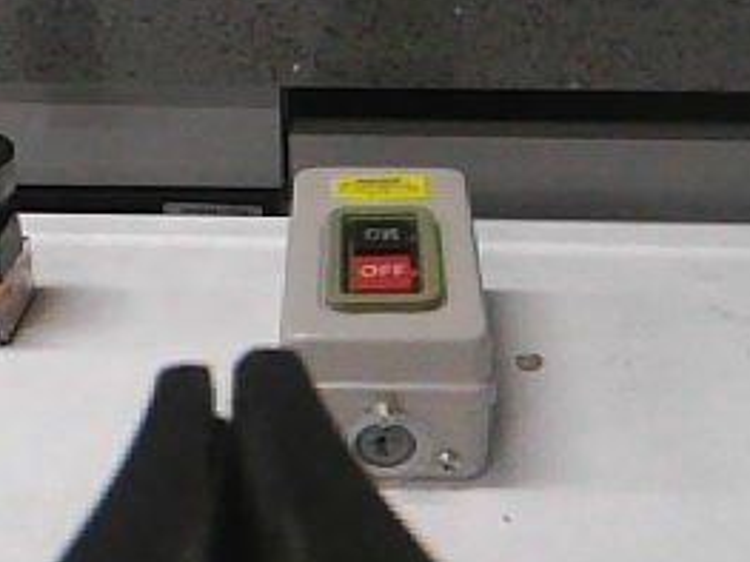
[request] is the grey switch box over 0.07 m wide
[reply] no
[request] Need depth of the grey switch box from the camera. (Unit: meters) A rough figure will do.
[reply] 0.39
